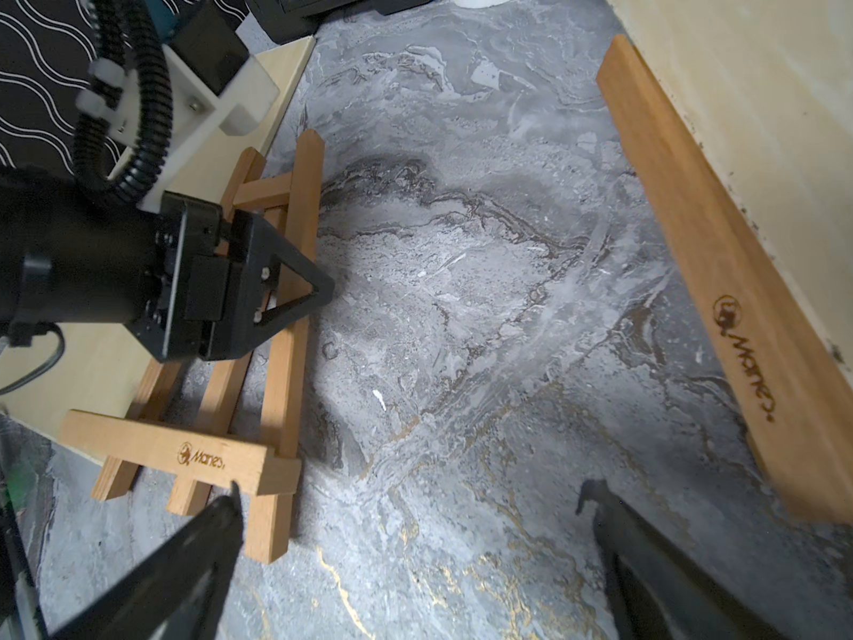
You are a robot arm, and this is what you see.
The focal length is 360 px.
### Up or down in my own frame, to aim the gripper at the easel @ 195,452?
Down.

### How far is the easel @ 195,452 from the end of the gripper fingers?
About 0.154 m.

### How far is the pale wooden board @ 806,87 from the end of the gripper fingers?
About 0.157 m.

